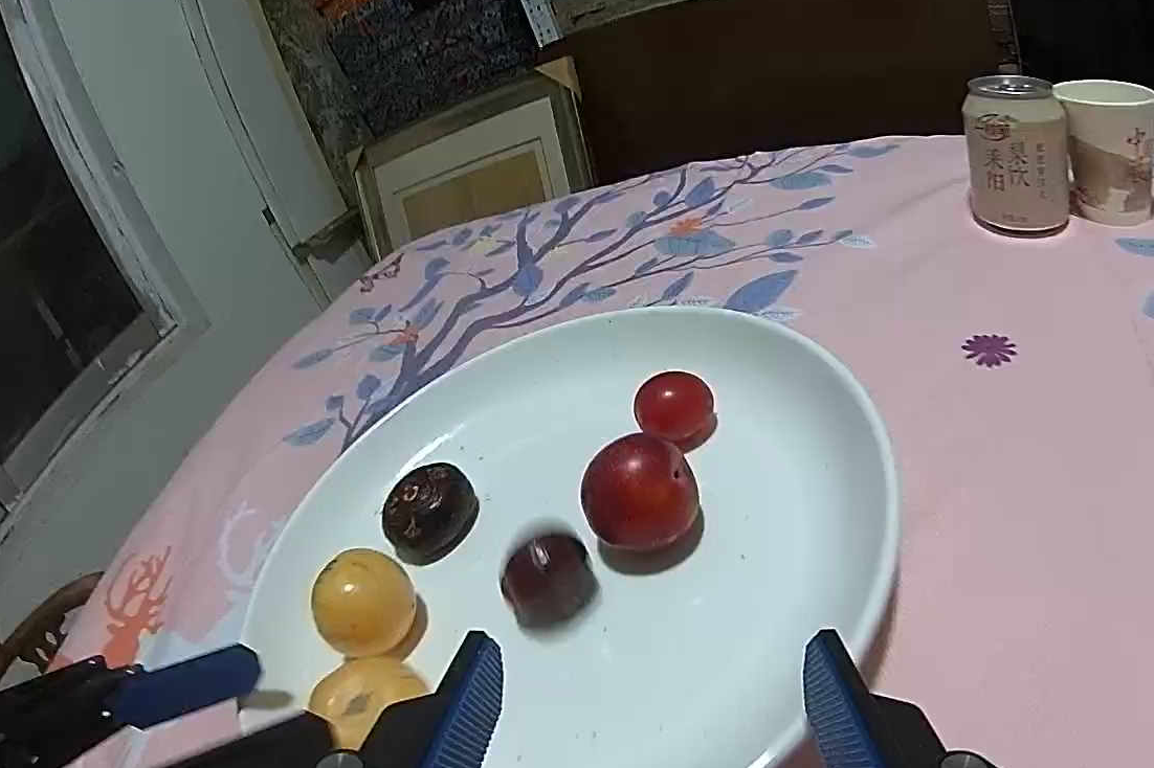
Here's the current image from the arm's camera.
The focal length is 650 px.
Compared to 7.5 centimetres, is the dark plum @ [546, 579] wider? (Y/N)
Answer:
N
need distance the dark plum @ [546, 579] to the small red fruit @ [673, 409]
In centimeters, please. Round it. Don't use digits.
Answer:
Nine centimetres
What's the distance from my viewpoint to the drink can (centimeters)? Round it. Don't use digits.
Answer:
Twenty-nine centimetres
Order the red plum @ [640, 491] and the dark wrinkled fruit @ [429, 511] by distance to the camera: which is closest?
Answer:
The red plum
Given the pink deer-print tablecloth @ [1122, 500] and the paper cup, return the one farther from the camera.
Answer:
The paper cup
Camera distance of the dark plum @ [546, 579] (centimeters)? Round it. Don't use digits.
Answer:
Twenty centimetres
